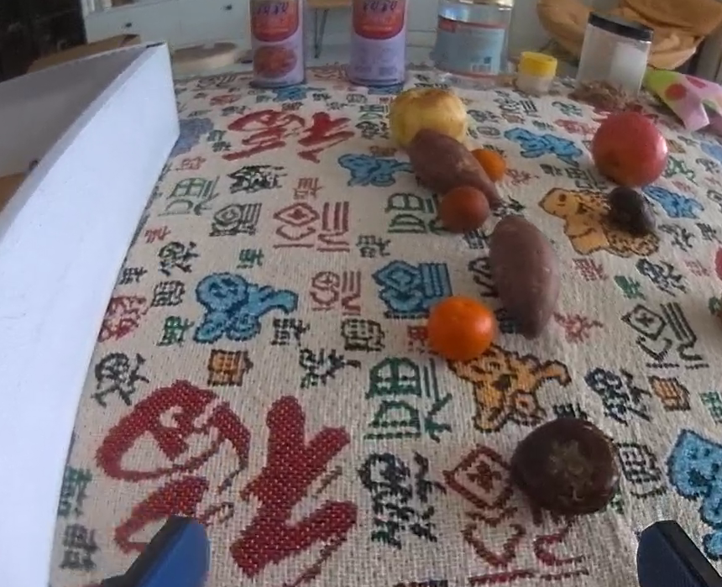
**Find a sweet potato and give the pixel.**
x=522, y=272

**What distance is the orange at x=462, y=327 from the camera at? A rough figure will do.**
9 inches.

